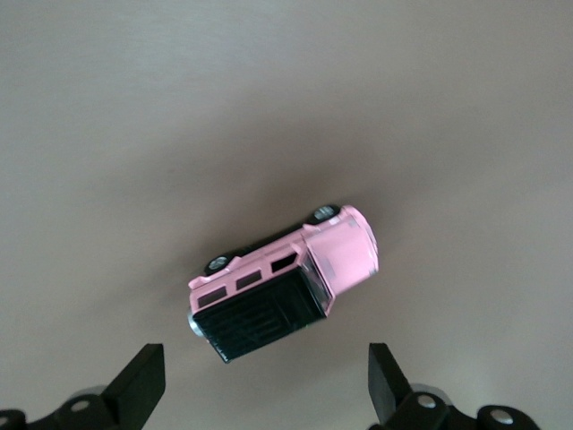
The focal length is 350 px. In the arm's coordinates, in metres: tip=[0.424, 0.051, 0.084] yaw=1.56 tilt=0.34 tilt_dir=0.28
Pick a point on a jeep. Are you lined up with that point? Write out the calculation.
Jeep: at (282, 282)
Spot straight below the gripper: (263, 295)
Offset right in the image ≈ 0.011 m
Offset up in the image ≈ 0.008 m
Image right, in the arm's axes = (cos(yaw), sin(yaw)) = (cos(1.56), sin(1.56)) = (0.011, 1.000)
Image up, in the arm's axes = (-sin(yaw), cos(yaw)) = (-1.000, 0.011)
Move = offset right · image right + offset up · image up = 0.011 · (0.011, 1.000) + 0.008 · (-1.000, 0.011) = (-0.008, 0.011) m
New position = tip + move = (0.424, 0.051) + (-0.008, 0.011) = (0.416, 0.062) m
Length of the move = √((-0.008)² + 0.011²) = 0.014 m
Lined up (within 0.02 m)? 0.014 < 0.02, so yes
